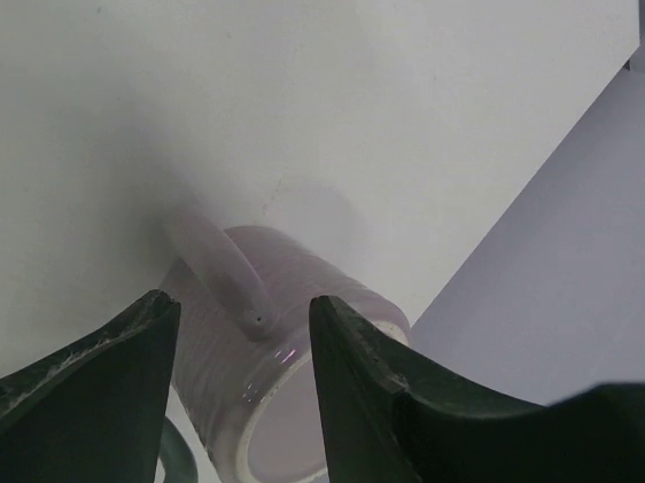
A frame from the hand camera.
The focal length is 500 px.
- If the image were rotated by two quarter turns, would the handle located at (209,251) sit on the left or right?
- Right.
- If the photo were rotated a quarter turn counterclockwise, would the handle end up nearer the bottom or top?
- Bottom.
